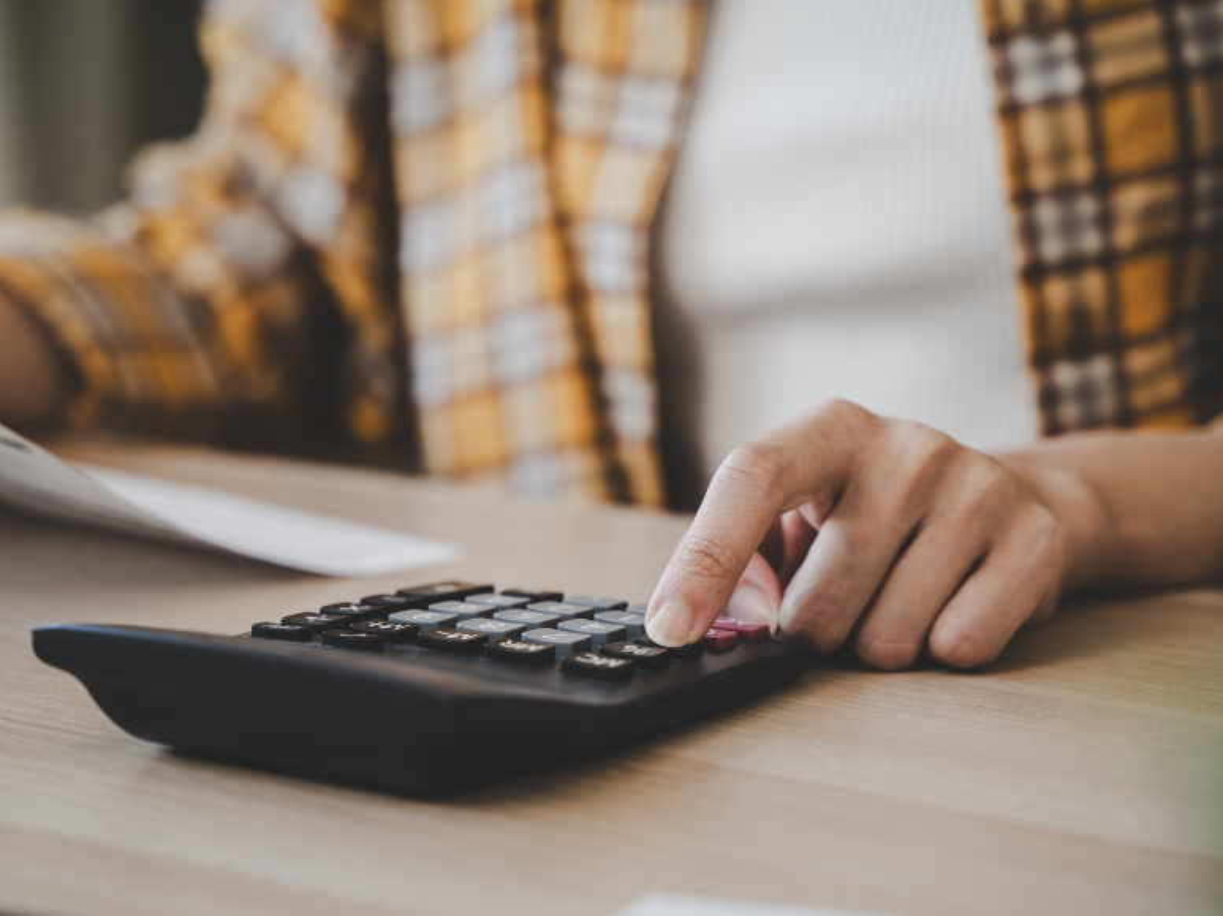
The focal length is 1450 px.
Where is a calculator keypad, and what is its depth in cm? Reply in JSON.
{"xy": [507, 630], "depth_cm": 36.5}
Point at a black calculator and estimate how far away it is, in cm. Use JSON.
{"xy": [421, 684], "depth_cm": 30.3}
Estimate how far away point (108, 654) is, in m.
0.331
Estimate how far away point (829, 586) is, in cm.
41.0
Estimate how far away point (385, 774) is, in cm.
31.6
